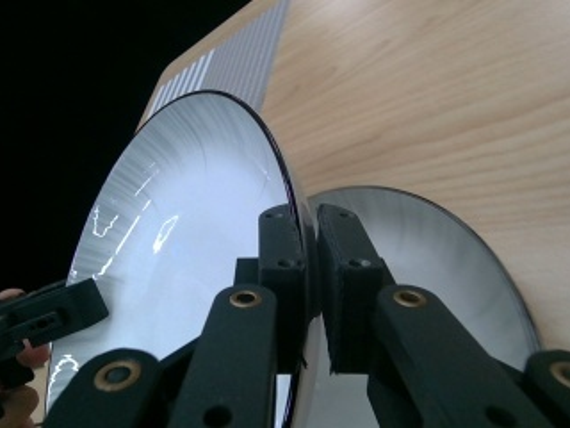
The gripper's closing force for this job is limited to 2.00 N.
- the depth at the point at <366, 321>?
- approx. 0.079 meters
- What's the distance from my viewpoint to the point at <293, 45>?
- approx. 0.410 meters
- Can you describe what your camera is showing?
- My black gripper is holding a white, dark-rimmed dish up on its edge, with another similar dish lying on a light wooden table behind it.
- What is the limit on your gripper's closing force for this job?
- 2.00 N
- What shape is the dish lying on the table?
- It looks round.
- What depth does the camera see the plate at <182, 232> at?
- approx. 0.201 meters
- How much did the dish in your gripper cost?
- I can't tell from the photo.
